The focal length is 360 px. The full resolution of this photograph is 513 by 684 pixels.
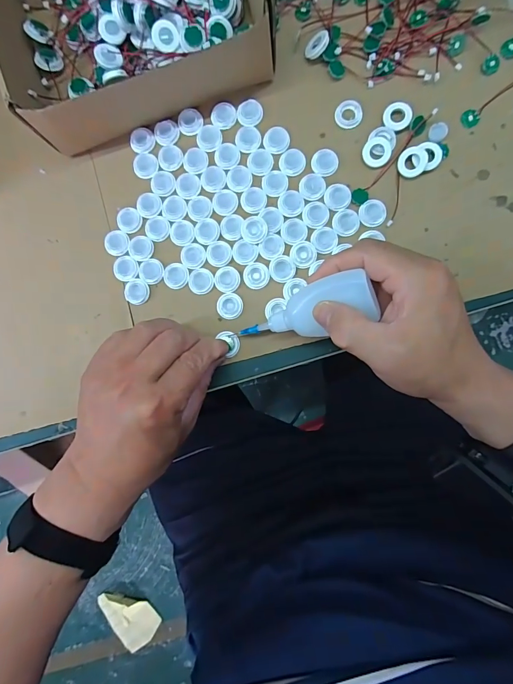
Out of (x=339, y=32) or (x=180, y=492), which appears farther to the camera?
(x=180, y=492)

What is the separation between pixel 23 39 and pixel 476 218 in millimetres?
421

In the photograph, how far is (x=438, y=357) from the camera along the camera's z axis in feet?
0.743

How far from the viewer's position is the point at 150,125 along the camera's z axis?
32.1 centimetres

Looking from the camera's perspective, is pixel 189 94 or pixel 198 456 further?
pixel 198 456

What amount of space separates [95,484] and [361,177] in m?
0.323

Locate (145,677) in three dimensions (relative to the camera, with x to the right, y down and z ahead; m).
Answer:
(-0.320, 0.967, 1.032)

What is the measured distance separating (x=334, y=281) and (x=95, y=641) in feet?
4.382

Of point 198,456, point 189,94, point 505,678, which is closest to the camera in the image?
point 505,678

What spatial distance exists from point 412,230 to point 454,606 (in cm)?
28.6

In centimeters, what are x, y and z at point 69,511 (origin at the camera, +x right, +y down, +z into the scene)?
(-13.5, 12.2, 25.7)

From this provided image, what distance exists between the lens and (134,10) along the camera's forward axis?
0.967 feet

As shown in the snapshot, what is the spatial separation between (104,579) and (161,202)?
1156 mm

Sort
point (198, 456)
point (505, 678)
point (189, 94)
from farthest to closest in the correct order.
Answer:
point (198, 456) → point (189, 94) → point (505, 678)

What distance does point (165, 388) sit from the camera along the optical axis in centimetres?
24.9

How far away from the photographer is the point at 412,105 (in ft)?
0.991

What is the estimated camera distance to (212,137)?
31.9cm

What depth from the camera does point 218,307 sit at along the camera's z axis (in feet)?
1.035

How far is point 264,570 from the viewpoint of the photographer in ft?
1.133

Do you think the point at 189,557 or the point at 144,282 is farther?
the point at 189,557

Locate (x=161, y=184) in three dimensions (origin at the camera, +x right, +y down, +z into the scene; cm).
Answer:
(-8.6, -14.2, 32.2)

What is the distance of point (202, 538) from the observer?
42.4 centimetres
